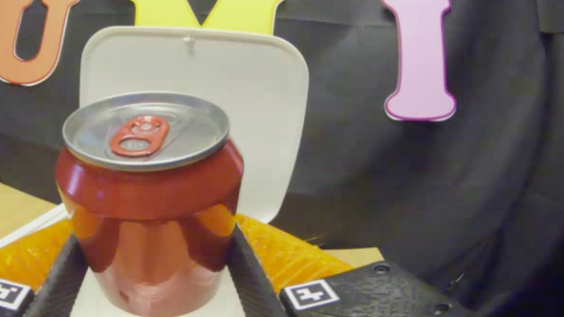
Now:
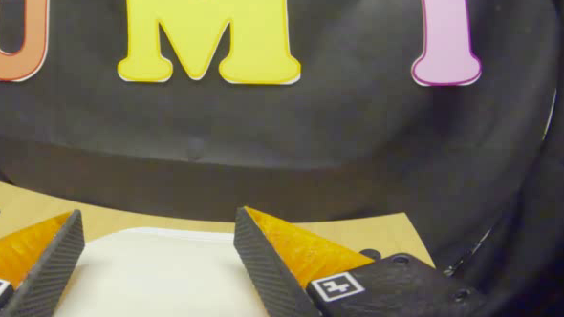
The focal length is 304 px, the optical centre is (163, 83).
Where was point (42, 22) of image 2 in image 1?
[58, 36]
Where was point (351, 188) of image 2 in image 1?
[321, 217]
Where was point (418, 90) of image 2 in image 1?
[391, 124]
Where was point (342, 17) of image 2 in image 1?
[322, 53]
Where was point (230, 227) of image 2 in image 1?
hidden
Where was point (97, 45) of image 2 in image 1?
hidden
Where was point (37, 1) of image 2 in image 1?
[57, 17]
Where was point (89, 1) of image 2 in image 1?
[102, 22]
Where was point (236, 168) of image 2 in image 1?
hidden
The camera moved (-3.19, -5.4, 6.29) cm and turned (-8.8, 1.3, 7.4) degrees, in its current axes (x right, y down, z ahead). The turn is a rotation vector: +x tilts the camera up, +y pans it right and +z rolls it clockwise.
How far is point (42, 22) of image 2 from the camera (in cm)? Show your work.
In image 1: (58, 36)
Lens distortion: too large to triangulate
Depth ~ 64.8 cm
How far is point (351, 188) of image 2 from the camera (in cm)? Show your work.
In image 1: (321, 217)
Lens distortion: too large to triangulate
Depth ~ 51.2 cm
